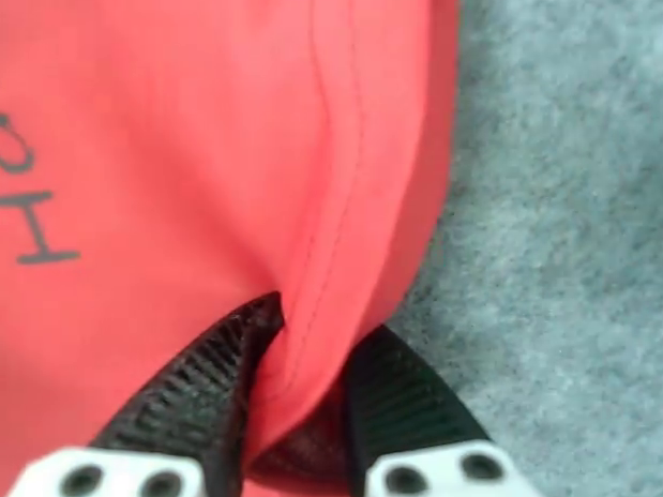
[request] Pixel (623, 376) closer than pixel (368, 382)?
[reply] No
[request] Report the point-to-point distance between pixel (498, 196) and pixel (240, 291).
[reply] 6.6 cm
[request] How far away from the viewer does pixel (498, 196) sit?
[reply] 9.9 cm
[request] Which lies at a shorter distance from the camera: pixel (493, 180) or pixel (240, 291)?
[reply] Pixel (493, 180)
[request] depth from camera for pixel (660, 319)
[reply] 11.0 cm
